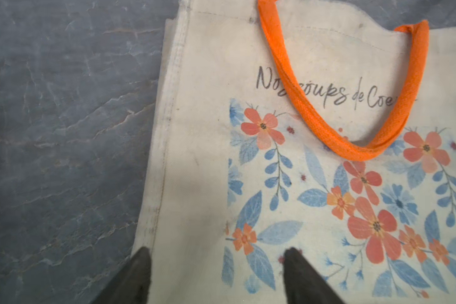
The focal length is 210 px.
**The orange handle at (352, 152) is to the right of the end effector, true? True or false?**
True

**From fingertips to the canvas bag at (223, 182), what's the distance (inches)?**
approx 2.9 in

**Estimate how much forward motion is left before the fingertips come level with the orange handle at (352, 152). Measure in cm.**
Close to 9.6 cm.

